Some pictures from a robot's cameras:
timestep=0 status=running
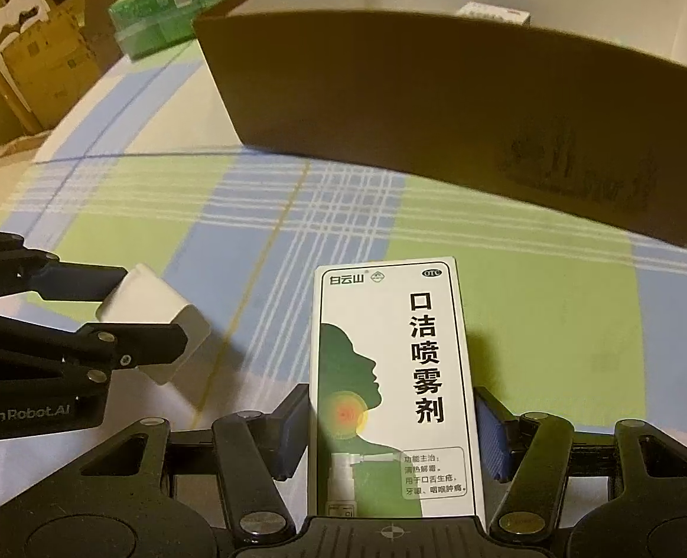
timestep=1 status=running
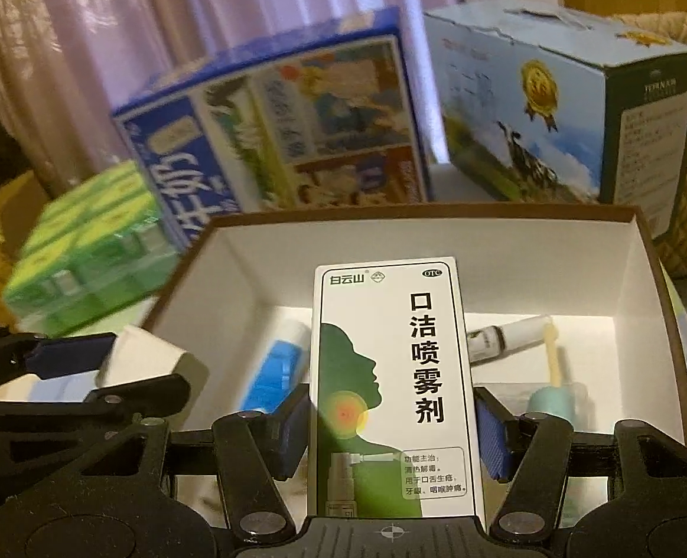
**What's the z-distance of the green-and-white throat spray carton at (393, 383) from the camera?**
5.1 inches.

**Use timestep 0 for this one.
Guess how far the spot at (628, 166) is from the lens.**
7.7 inches.

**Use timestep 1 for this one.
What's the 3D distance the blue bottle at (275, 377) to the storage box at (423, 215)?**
6.9 inches.

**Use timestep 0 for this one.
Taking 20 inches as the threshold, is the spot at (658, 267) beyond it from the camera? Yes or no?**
No.

